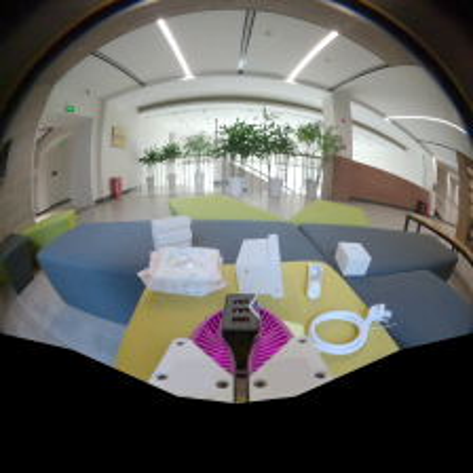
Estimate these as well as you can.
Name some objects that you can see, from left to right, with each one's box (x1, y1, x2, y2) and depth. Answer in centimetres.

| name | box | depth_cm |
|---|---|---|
| blue ottoman | [36, 222, 154, 325] | 47.1 |
| red fire extinguisher | [110, 177, 122, 198] | 406.1 |
| tissue pack | [137, 247, 226, 296] | 31.7 |
| potted plant | [139, 146, 160, 190] | 521.7 |
| potted plant | [160, 144, 182, 192] | 522.5 |
| green ottoman | [169, 194, 285, 222] | 121.5 |
| potted plant | [184, 133, 213, 192] | 517.0 |
| potted plant | [215, 118, 256, 196] | 352.5 |
| white box | [236, 234, 283, 298] | 29.5 |
| potted plant | [256, 108, 296, 196] | 359.8 |
| green ottoman | [289, 201, 370, 226] | 115.6 |
| potted plant | [296, 120, 342, 196] | 374.3 |
| white tube | [306, 264, 323, 300] | 34.8 |
| white cable | [308, 304, 391, 355] | 21.6 |
| white box | [336, 243, 372, 277] | 42.8 |

